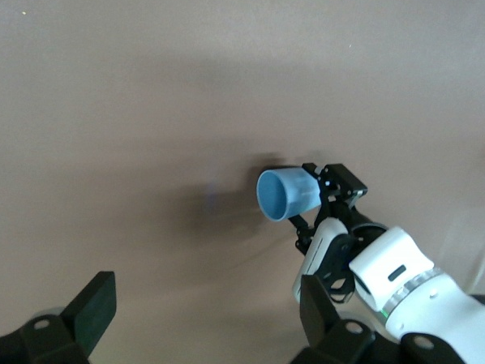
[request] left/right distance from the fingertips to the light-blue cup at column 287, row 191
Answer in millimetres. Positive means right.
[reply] 90
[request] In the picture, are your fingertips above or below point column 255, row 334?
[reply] above
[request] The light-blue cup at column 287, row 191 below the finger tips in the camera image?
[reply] no
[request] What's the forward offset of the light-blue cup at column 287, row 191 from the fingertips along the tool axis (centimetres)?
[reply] 26.3
